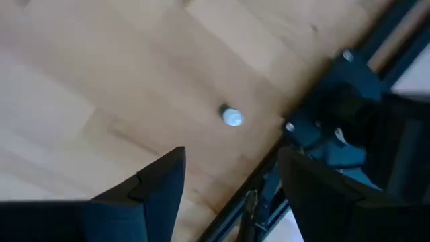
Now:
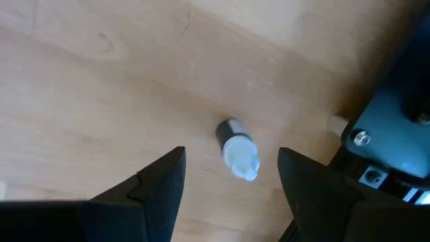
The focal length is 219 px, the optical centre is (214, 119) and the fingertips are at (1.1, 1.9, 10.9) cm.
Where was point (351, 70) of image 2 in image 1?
[291, 94]
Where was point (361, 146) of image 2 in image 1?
[289, 131]
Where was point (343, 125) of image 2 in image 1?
[283, 121]
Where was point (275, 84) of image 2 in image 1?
[253, 92]
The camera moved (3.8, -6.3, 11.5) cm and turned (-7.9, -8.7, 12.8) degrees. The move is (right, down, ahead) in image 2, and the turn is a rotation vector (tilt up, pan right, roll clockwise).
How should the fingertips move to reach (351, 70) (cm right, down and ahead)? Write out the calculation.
Same point in image 1: (291, 94)
Lens distortion: small
With the camera's turn undone = (291, 94) rotated by (7.9, 8.7, -12.8) degrees = (322, 38)
Parallax in y = 38 − 70 = -32 px
Pixels from centre = 38 − 119 = -81 px
Depth = (focal length × move down − pixels from centre × move ahead) / parallax = (219 × (-6.3) − (-81) × 11.5) / (-32) = (-1379.7 − (-931.5)) / (-32) = -448.2 / (-32) = 14.0 cm
Right of the camera = (x − centre x) × depth / focal length = (351 − 214) × 14.0 / 219 = 8.8 cm
Down from the camera = (y − centre y) × depth / focal length = (70 − 119) × 14.0 / 219 = -3.1 cm
Offset = (right, down, depth) − fingertips = (8.8, -3.1, 14.0) − (1.1, 1.9, 10.9) = (7.7, -5.0, 3.1) cm
Between the fingers? no
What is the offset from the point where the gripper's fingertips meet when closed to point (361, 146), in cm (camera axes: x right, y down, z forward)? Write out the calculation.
Same point in image 1: (289, 131)
Lens distortion: small
With the camera's turn undone = (289, 131) rotated by (7.9, 8.7, -12.8) degrees = (326, 79)
Parallax in y = 79 − 146 = -67 px
Pixels from centre = 79 − 119 = -40 px
Depth = (focal length × move down − pixels from centre × move ahead) / parallax = (219 × (-6.3) − (-40) × 11.5) / (-67) = (-1379.7 − (-460)) / (-67) = -919.7 / (-67) = 13.7 cm
Right of the camera = (x − centre x) × depth / focal length = (361 − 214) × 13.7 / 219 = 9.2 cm
Down from the camera = (y − centre y) × depth / focal length = (146 − 119) × 13.7 / 219 = 1.7 cm
Offset = (right, down, depth) − fingertips = (9.2, 1.7, 13.7) − (1.1, 1.9, 10.9) = (8.1, -0.2, 2.8) cm
Between the fingers? no
